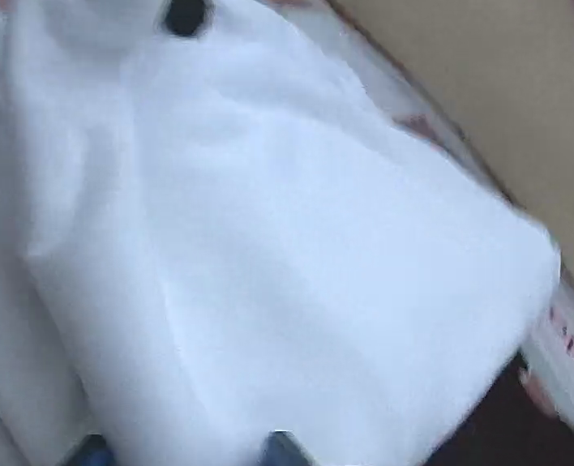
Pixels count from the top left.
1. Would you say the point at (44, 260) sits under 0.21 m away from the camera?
yes
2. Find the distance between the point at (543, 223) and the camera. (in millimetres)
523 mm
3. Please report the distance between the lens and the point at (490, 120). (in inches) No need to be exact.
21 in
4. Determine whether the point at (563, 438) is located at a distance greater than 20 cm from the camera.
yes
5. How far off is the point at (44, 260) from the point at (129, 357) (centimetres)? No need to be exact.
3 cm
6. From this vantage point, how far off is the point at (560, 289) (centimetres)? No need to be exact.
48 cm
